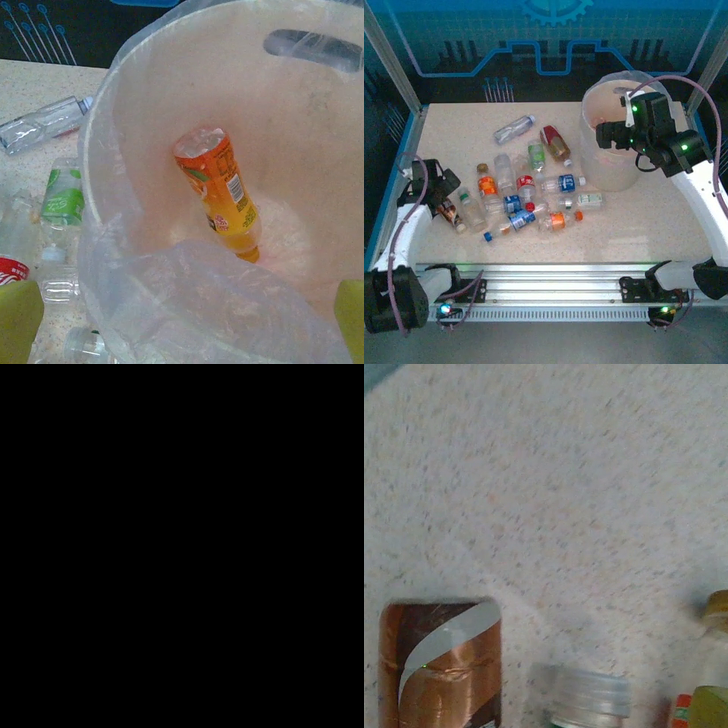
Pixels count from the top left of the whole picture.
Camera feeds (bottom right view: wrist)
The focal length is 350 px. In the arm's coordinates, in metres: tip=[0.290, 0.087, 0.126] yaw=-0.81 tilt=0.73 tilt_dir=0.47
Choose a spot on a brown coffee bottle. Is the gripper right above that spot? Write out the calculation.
Brown coffee bottle: at (441, 691)
Spot straight below the gripper: (485, 683)
Error right in the image ≈ -0.019 m
Error up in the image ≈ -0.003 m
Image right, in the arm's axes = (cos(yaw), sin(yaw)) = (cos(-0.81), sin(-0.81)) = (0.689, -0.724)
Image up, in the arm's axes = (-sin(yaw), cos(yaw)) = (0.724, 0.689)
Move = error right * image right + error up * image up = -0.019 * (0.689, -0.724) + (-0.003) * (0.724, 0.689) = (-0.015, 0.012) m
Goal = tip + move = (0.290, 0.087) + (-0.015, 0.012) = (0.275, 0.099) m
Distance to move = sqrt((-0.015)^2 + 0.012^2) = 0.019 m
Lined up (within 0.02 m)? 0.019 < 0.02, so yes
